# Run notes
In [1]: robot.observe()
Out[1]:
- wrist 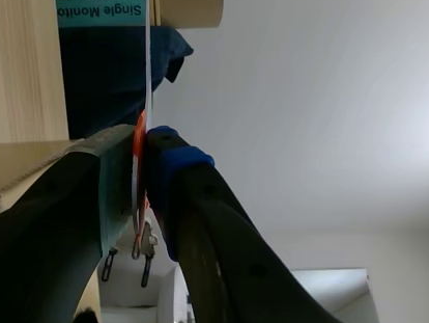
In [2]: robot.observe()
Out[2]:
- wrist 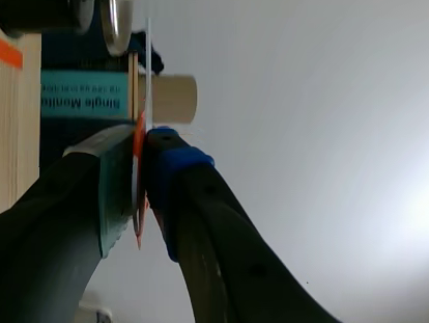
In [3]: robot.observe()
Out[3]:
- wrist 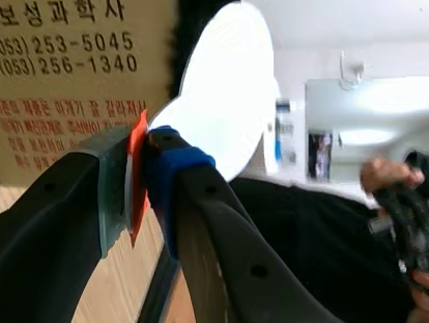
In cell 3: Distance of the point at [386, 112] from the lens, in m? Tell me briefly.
Estimated at 2.53 m.

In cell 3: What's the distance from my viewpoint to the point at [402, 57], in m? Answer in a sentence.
I'd say 2.33 m.

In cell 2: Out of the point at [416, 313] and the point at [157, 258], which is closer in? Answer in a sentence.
The point at [157, 258] is the nearer one.

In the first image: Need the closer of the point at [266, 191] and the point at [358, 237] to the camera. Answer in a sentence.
The point at [266, 191] is closest.

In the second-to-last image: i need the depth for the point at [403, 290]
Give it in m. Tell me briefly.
2.05 m from the camera.

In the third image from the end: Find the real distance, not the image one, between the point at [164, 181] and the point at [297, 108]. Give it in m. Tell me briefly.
Estimated: 1.43 m.

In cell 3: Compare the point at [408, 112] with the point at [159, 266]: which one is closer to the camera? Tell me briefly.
The point at [159, 266], it seems.

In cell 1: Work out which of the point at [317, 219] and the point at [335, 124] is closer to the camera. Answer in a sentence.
The point at [335, 124] is closest.

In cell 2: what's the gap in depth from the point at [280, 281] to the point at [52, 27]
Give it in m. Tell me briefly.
Looks like 0.06 m.

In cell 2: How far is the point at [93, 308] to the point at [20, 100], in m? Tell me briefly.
Close to 1.86 m.

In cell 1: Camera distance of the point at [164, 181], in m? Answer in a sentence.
The depth is 0.10 m.

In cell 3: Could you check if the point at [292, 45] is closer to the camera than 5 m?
Yep

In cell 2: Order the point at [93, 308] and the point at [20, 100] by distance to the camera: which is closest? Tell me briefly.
Looks like the point at [20, 100].

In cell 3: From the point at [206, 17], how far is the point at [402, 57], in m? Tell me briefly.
~2.51 m

